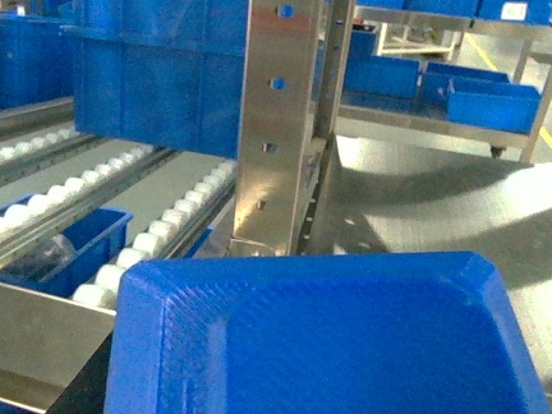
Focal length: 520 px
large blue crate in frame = Yes
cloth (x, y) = Not in view
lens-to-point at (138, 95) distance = 30.9 inches
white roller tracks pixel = (14, 221)
